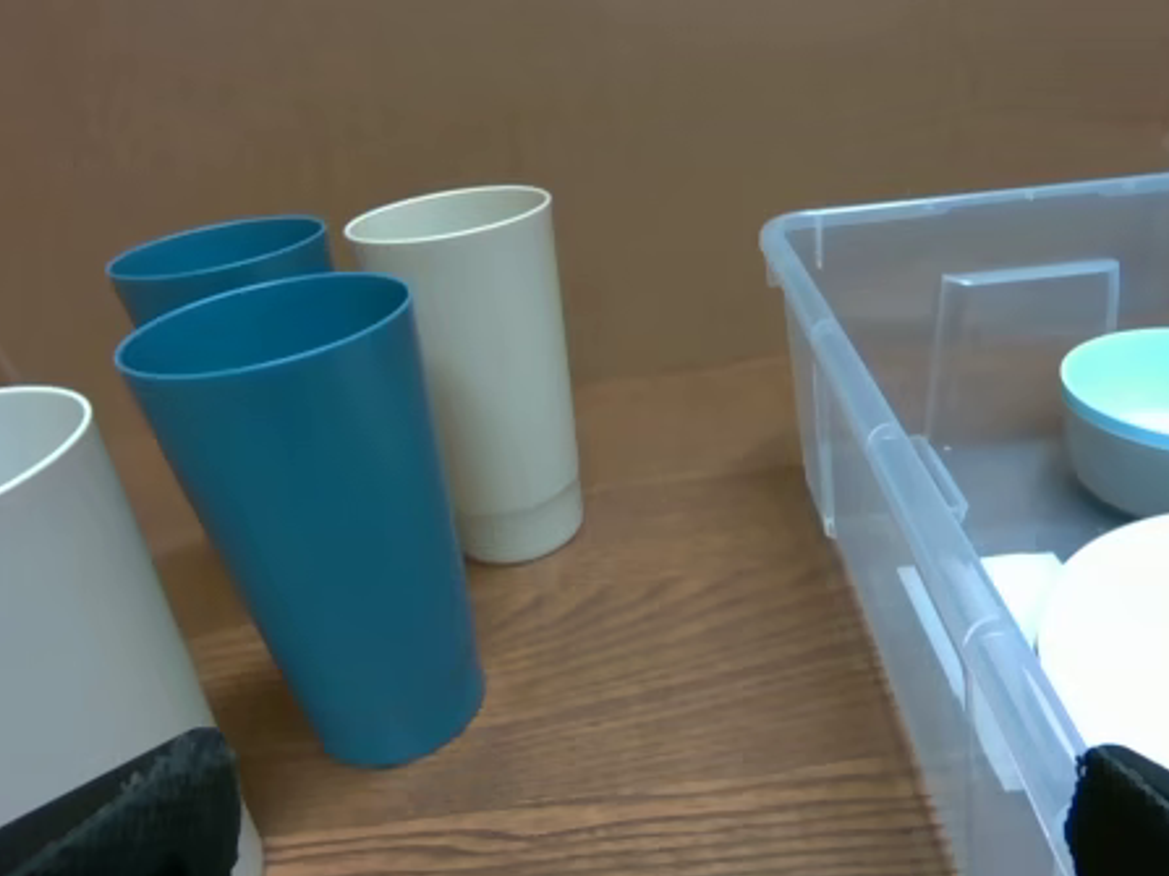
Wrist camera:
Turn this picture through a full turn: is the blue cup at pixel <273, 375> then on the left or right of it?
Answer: left
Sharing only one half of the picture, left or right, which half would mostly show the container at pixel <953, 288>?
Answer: right
